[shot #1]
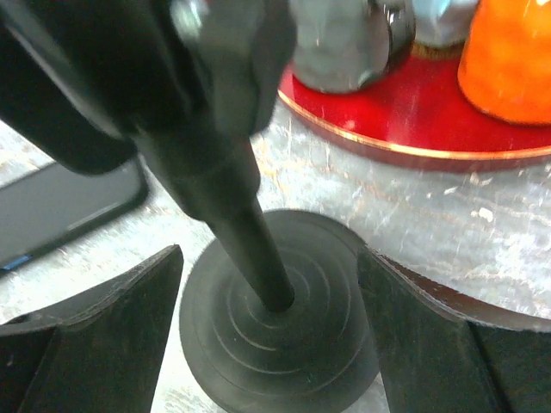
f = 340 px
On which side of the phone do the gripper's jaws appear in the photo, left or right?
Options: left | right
right
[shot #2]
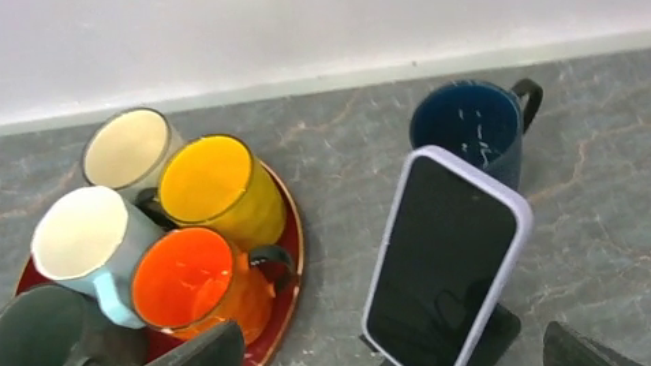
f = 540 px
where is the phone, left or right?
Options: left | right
right
